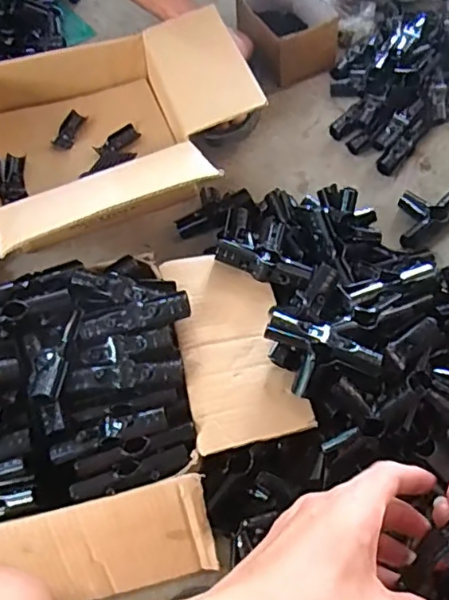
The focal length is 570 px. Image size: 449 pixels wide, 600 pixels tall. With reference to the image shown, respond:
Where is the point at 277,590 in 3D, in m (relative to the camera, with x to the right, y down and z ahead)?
(0.024, 0.129, 0.254)

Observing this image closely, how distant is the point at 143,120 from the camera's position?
103.9 cm

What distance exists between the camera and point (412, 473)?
33.6 centimetres

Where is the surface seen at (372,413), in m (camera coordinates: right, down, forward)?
(0.165, 0.126, 0.632)

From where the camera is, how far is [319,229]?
805 millimetres

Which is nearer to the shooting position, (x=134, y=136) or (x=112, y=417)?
(x=112, y=417)

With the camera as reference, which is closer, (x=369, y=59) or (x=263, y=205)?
(x=263, y=205)

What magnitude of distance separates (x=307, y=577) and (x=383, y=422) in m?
0.388

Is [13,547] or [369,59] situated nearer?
[13,547]

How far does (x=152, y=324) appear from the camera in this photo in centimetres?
67.8

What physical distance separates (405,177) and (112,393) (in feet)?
2.122

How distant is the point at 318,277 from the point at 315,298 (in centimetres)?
2.6

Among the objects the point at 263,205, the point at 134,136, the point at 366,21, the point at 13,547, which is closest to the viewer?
the point at 13,547

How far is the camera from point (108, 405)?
0.658 m

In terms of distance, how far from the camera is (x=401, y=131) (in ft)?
3.325

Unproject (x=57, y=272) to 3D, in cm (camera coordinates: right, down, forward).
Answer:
(-21.4, -3.5, 74.5)

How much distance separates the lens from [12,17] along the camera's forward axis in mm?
1194

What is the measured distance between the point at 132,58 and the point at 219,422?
72.5cm

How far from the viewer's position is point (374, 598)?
26.5 cm

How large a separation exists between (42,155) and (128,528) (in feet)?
2.164

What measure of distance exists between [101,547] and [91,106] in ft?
2.420

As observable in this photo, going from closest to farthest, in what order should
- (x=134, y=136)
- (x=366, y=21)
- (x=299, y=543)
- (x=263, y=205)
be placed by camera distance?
(x=299, y=543)
(x=263, y=205)
(x=134, y=136)
(x=366, y=21)

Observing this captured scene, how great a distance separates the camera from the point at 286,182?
101.2 cm
